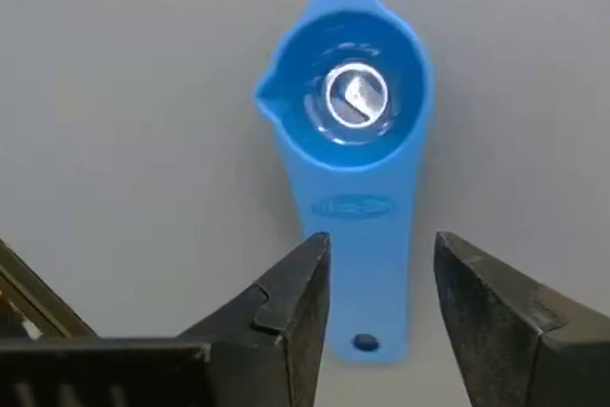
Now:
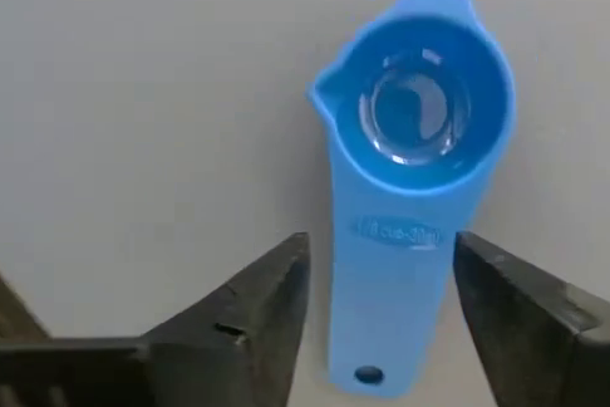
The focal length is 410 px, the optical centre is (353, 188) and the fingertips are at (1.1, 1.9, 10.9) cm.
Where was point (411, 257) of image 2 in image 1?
[370, 227]
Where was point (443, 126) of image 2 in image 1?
[385, 107]
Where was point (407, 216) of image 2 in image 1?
[357, 192]
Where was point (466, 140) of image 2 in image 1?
[403, 115]
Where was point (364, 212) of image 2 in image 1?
[321, 195]
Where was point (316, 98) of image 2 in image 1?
[260, 104]
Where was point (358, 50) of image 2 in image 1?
[286, 56]
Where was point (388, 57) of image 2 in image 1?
[318, 55]
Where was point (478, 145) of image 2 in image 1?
[407, 118]
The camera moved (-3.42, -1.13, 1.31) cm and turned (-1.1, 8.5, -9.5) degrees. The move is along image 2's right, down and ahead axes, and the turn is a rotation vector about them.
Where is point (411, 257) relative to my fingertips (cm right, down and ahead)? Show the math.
Same point in image 1: (370, 227)
Lens distortion: small
Without the rotation = (370, 227) rotated by (1.1, -8.5, 9.5) degrees = (303, 217)
Shift in x = 303 - 411 = -108 px
Pixels from centre = 303 - 353 = -50 px
Depth = (focal length * move right - pixels from centre * move ahead) / shift = (410 * (-3.42) - (-50) * 1.31) / (-108) = (-1402.2 - (-65.5)) / (-108) = -1336.7 / (-108) = 12.4 cm
Right of the camera = (x - centre x) * depth / focal length = (411 - 353) * 12.4 / 410 = 1.8 cm
Down from the camera = (y - centre y) * depth / focal length = (257 - 188) * 12.4 / 410 = 2.1 cm
Offset = (right, down, depth) - fingertips = (1.8, 2.1, 12.4) - (1.1, 1.9, 10.9) = (0.7, 0.2, 1.5) cm
Between the fingers? maybe
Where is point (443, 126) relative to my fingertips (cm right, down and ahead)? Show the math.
Same point in image 1: (385, 107)
Lens distortion: small
Without the rotation = (385, 107) rotated by (1.1, -8.5, 9.5) degrees = (338, 100)
Shift in x = 338 - 443 = -105 px
Pixels from centre = 338 - 353 = -15 px
Depth = (focal length * move right - pixels from centre * move ahead) / shift = (410 * (-3.42) - (-15) * 1.31) / (-105) = (-1402.2 - (-19.65)) / (-105) = -1382.55 / (-105) = 13.2 cm
Right of the camera = (x - centre x) * depth / focal length = (443 - 353) * 13.2 / 410 = 2.9 cm
Down from the camera = (y - centre y) * depth / focal length = (126 - 188) * 13.2 / 410 = -2.0 cm
Offset = (right, down, depth) - fingertips = (2.9, -2.0, 13.2) - (1.1, 1.9, 10.9) = (1.8, -3.9, 2.3) cm
Between the fingers? no
